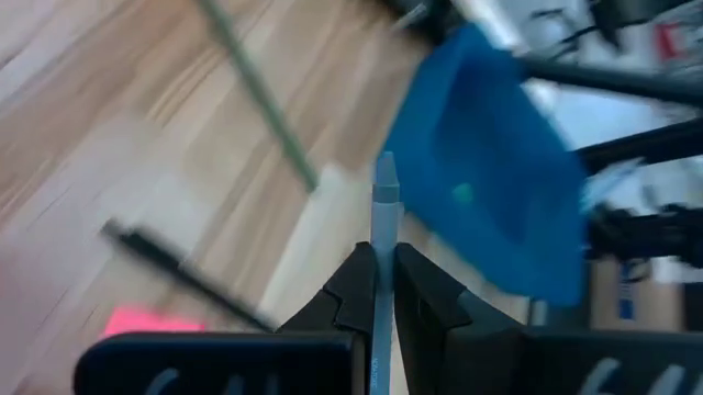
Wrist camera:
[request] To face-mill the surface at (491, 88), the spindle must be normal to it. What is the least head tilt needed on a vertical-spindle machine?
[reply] 74 deg.
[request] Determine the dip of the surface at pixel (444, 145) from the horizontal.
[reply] 3 deg.
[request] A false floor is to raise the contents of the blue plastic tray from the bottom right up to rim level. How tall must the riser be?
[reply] 2.6 inches.
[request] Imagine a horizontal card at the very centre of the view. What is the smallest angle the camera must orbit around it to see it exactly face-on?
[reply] 39 deg.
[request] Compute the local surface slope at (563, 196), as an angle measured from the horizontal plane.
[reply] 80 deg.
